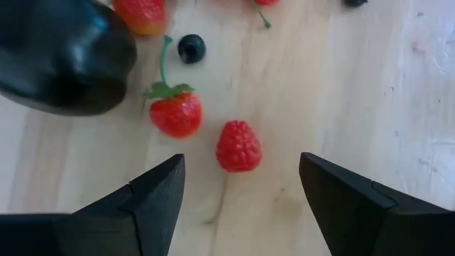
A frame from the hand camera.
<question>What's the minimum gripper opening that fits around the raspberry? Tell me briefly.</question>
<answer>It measures about 0.022 m.</answer>
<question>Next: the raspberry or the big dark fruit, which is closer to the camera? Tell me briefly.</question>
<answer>The big dark fruit is nearer.</answer>
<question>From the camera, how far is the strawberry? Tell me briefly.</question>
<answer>Roughly 0.116 m.</answer>
